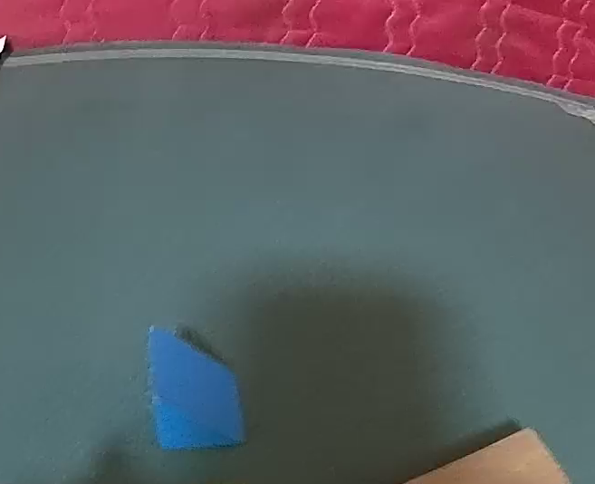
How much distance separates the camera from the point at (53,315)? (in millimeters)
Approximately 199 millimeters.
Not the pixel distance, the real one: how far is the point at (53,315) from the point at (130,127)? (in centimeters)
About 16.5 centimeters.
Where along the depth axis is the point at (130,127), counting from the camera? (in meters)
Approximately 0.330 meters.
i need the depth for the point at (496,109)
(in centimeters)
About 45.1 centimeters from the camera.
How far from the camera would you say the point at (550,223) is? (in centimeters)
The point at (550,223) sits about 31.1 centimeters away.
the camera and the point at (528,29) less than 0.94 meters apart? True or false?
True
